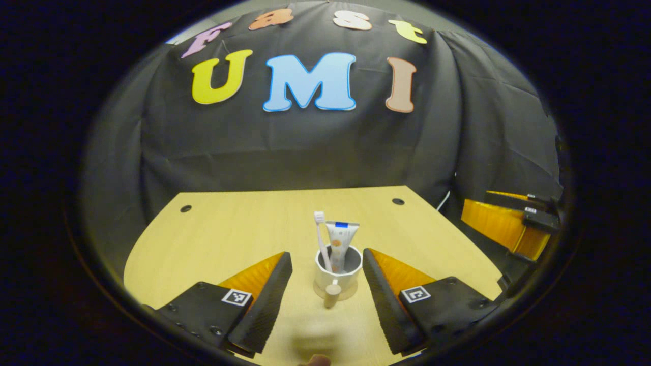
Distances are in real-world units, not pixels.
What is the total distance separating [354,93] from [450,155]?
595mm

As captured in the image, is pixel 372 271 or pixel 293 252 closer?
pixel 372 271

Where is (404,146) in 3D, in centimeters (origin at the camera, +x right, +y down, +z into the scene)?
(35.6, -21.7, 65.5)

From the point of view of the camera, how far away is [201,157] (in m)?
0.584

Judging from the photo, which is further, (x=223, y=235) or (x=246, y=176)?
(x=246, y=176)

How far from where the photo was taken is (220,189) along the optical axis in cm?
68.3

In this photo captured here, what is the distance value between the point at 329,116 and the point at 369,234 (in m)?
0.516

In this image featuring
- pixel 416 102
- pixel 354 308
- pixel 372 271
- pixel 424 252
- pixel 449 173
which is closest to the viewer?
pixel 372 271

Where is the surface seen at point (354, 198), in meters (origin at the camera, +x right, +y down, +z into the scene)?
(0.124, 0.047, 0.690)

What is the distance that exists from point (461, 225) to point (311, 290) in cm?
82.2

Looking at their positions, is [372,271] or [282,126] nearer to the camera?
[372,271]

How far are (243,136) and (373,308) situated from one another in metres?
0.770

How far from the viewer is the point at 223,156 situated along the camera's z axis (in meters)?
0.610

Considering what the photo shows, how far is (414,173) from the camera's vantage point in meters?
0.699

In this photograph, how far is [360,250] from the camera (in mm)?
421

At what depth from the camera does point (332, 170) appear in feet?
2.327

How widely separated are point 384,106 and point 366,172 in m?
0.355

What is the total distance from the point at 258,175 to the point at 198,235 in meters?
0.391

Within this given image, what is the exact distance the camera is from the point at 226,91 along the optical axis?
453 millimetres

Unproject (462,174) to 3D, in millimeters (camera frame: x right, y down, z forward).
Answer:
(711, -87, 622)

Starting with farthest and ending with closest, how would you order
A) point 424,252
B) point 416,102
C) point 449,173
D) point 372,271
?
1. point 449,173
2. point 416,102
3. point 424,252
4. point 372,271

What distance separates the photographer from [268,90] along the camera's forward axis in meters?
0.496

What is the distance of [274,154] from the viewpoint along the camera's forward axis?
2.123 ft
